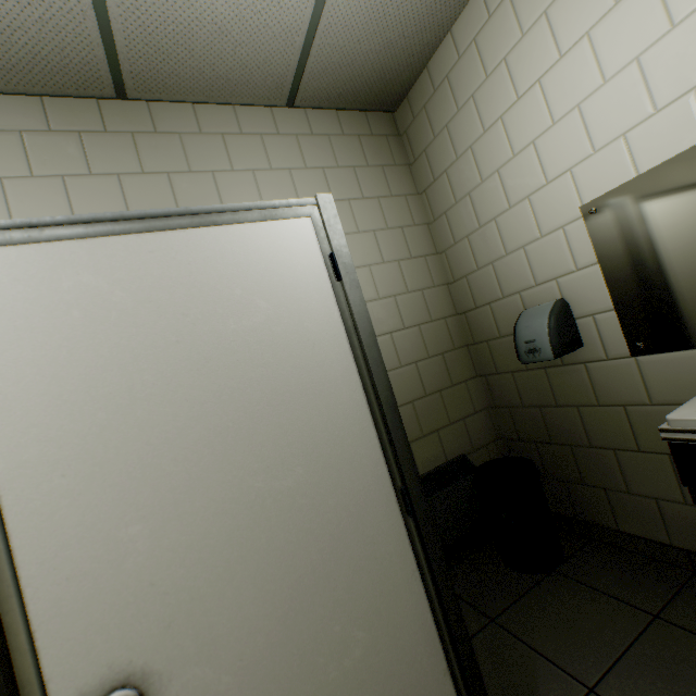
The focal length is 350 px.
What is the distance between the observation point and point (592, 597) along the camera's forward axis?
1752 mm

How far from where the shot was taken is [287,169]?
234 cm

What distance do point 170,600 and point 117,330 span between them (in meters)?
0.58

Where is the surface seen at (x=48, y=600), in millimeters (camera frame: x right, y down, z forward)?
(-559, 471, 649)

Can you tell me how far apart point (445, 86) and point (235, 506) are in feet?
8.99

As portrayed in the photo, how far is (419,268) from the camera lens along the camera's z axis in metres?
2.63

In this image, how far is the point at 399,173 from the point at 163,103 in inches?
64.4

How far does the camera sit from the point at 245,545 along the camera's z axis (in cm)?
79

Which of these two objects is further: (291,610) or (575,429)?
(575,429)

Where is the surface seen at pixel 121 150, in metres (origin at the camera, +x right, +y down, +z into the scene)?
(-1.27, -1.11, 1.95)

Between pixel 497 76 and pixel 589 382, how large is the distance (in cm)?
182

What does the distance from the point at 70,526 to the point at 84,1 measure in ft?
6.84

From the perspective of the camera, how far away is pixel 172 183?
203cm

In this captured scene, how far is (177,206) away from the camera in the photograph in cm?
202

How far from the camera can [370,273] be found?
8.05 ft

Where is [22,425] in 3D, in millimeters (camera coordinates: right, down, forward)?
(-633, 151, 676)

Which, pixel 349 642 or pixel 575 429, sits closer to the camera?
pixel 349 642

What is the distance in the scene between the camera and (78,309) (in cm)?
74

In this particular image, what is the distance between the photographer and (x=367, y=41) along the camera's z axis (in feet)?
6.82

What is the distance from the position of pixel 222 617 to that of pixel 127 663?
0.58ft

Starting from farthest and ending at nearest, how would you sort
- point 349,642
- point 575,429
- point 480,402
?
1. point 480,402
2. point 575,429
3. point 349,642

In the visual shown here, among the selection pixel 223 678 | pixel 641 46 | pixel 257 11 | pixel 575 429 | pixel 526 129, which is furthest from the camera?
pixel 575 429
